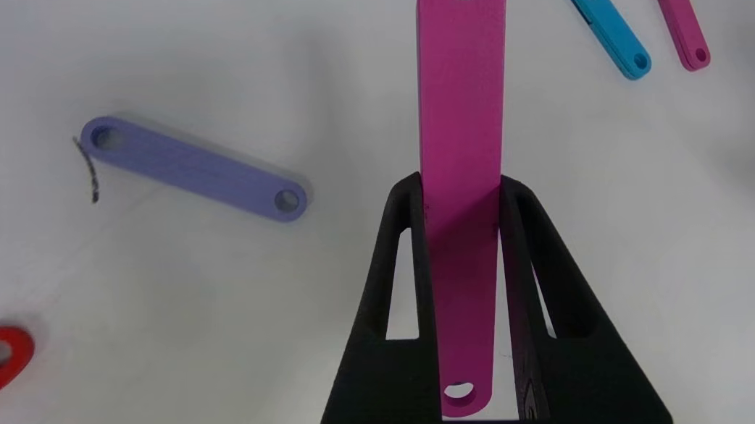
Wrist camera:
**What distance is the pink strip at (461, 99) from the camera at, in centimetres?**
It's 11.3 centimetres away.

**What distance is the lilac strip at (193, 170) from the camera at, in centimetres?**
It's 18.6 centimetres away.

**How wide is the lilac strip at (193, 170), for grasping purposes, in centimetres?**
I'd estimate 1.7 centimetres.

